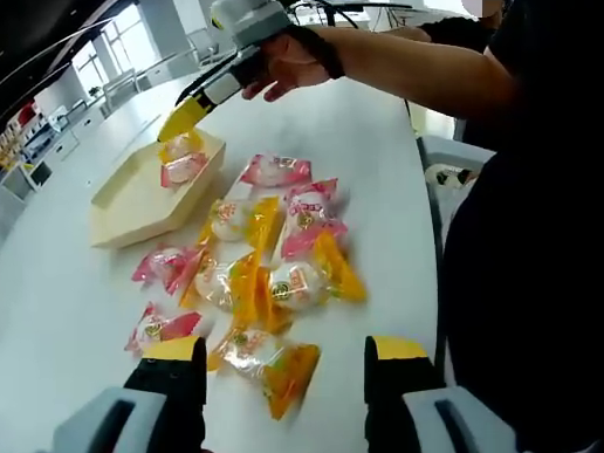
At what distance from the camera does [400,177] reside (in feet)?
0.733

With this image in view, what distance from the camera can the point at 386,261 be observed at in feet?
0.564

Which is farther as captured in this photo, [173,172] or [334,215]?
[173,172]

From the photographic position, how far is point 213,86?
20.4 centimetres

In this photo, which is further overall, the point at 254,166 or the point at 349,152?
the point at 349,152

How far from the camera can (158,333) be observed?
0.132 metres

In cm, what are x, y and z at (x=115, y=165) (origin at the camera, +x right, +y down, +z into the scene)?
(-37.5, -12.1, 38.2)

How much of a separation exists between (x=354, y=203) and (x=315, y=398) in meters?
0.157

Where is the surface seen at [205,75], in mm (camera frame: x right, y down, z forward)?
(-115, -184, 243)

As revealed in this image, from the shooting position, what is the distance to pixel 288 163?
235 millimetres

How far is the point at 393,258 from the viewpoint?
172 mm

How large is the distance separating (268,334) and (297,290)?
3.2 centimetres

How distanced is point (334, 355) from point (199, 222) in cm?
17.3

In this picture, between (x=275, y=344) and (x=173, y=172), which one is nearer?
(x=275, y=344)

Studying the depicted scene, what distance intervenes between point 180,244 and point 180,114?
13.5 cm

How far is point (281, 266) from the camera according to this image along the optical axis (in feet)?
0.540

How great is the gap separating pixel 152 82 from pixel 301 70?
2.834 metres

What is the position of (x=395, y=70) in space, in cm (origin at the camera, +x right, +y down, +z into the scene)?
(10.8, -17.2, 22.2)

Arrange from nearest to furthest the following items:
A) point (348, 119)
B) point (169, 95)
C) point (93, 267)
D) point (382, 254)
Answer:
point (382, 254) → point (93, 267) → point (348, 119) → point (169, 95)

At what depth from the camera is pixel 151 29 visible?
223.7 cm

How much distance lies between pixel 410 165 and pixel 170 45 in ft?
13.241

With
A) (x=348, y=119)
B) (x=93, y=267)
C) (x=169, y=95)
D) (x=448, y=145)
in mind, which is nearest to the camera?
(x=93, y=267)

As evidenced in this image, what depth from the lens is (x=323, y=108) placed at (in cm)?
34.1
